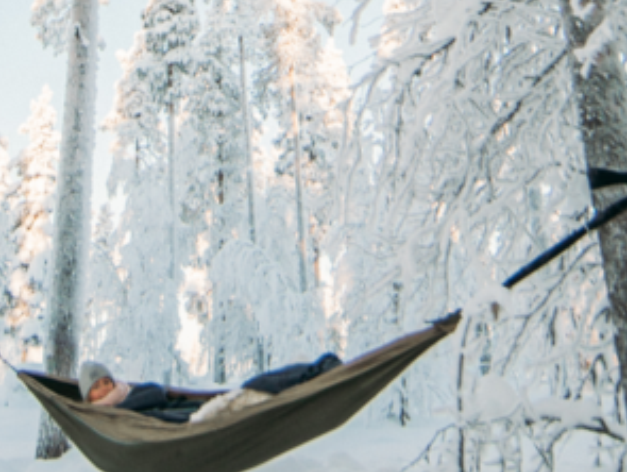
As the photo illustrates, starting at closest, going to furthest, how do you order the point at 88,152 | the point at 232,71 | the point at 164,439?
the point at 164,439 → the point at 88,152 → the point at 232,71

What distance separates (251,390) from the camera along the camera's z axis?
12.7ft

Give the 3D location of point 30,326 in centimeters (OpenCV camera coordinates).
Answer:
(-763, 240, 1782)

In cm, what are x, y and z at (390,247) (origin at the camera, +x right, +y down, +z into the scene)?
(41, 5, 407)

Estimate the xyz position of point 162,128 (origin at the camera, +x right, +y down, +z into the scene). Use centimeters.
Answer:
(-325, -230, 1410)

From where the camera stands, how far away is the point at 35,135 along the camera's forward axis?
1920cm

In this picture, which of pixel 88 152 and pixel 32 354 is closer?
pixel 88 152

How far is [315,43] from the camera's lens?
1538 cm

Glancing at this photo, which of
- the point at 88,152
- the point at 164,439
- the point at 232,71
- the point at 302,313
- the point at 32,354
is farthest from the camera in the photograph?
the point at 32,354

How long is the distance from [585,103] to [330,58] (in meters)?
15.7

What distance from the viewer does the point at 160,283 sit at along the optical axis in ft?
39.7

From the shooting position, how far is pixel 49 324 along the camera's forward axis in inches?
253

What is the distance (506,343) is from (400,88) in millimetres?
1691

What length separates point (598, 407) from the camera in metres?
3.60

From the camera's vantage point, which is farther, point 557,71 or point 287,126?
point 287,126

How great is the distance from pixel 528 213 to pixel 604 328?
2.49ft

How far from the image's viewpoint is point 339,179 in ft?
11.8

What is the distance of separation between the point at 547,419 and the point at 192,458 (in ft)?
5.44

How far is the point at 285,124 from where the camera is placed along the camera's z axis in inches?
620

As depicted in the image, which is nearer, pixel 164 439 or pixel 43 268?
pixel 164 439

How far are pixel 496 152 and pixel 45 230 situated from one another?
17355mm

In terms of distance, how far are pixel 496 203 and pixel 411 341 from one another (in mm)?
918

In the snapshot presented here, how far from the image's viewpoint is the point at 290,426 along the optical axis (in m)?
3.35
